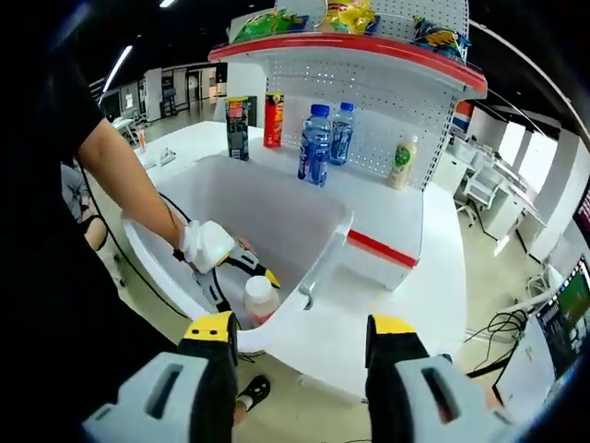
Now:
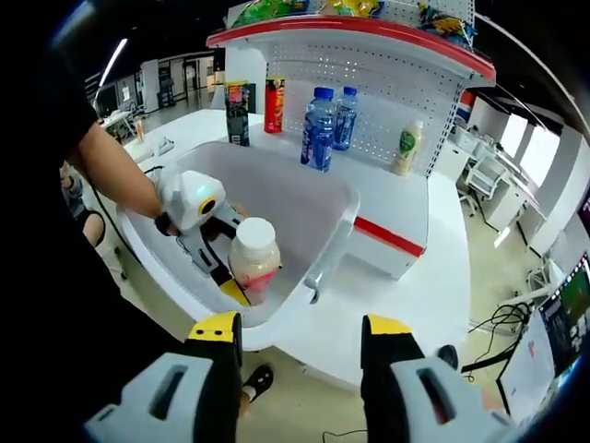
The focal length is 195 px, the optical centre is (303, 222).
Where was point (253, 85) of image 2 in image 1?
[255, 97]
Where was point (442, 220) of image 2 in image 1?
[438, 231]
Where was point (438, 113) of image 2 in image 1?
[433, 127]
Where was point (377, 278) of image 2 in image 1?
[372, 289]
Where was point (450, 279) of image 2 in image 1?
[446, 289]
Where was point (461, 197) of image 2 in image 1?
[459, 207]
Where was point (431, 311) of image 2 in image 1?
[427, 321]
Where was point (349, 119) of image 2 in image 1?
[346, 134]
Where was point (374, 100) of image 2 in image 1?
[370, 115]
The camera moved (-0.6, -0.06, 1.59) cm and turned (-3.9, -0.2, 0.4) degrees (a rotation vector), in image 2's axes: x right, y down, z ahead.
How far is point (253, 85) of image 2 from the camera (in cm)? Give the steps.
Match in image 1: (255, 97)
Lens distortion: too large to triangulate
Estimated depth ~ 238.8 cm
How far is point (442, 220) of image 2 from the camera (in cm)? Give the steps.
Match in image 1: (438, 231)
Lens distortion: too large to triangulate
Estimated depth ~ 65.5 cm
